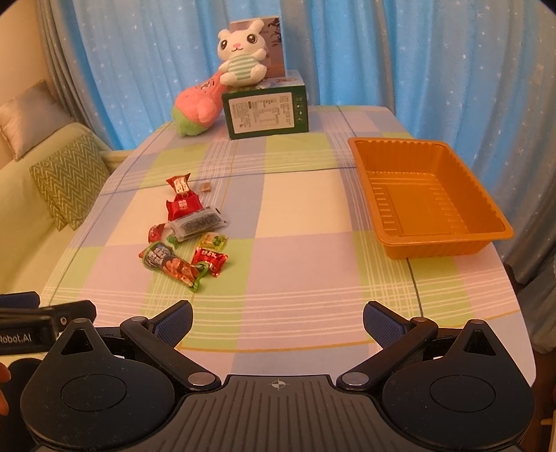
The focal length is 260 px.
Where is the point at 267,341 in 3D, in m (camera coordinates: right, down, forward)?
(-0.012, 0.128, 0.276)

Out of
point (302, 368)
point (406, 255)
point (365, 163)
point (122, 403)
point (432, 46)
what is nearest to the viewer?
point (122, 403)

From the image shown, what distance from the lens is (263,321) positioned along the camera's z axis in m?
0.295

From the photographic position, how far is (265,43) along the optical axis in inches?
23.12

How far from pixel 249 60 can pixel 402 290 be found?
0.583 metres

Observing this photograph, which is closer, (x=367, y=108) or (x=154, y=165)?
(x=154, y=165)

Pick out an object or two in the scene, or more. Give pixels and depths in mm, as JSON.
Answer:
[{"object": "white plush rabbit", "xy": [241, 55], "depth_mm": 539}, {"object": "long green-and-orange packet", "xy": [173, 264], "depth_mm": 338}, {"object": "empty orange tray", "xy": [429, 201], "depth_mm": 412}, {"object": "pink-green plush", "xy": [196, 107], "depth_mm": 641}, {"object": "red pouch", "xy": [183, 204], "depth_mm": 432}, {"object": "green box", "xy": [266, 111], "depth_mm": 602}]

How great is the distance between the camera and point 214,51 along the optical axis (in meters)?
0.854

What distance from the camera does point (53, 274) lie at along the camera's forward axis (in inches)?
14.93

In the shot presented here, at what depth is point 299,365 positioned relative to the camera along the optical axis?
25.1 centimetres

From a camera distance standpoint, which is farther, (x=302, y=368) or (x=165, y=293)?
(x=165, y=293)

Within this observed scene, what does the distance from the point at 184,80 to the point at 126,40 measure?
0.427 meters

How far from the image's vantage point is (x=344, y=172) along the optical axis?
496 millimetres

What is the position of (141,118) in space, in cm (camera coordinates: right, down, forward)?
(-72.2, -58.1, 118.9)

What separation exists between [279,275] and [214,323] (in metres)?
0.104

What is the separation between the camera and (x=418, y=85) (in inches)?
28.89

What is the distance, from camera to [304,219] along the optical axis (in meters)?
0.413

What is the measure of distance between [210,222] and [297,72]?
580 millimetres
